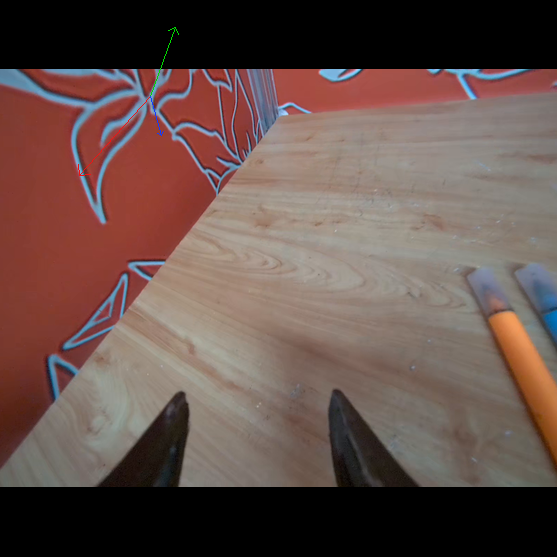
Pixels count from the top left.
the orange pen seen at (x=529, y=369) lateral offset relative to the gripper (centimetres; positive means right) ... +16.8
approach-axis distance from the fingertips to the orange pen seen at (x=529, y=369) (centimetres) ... 3.8
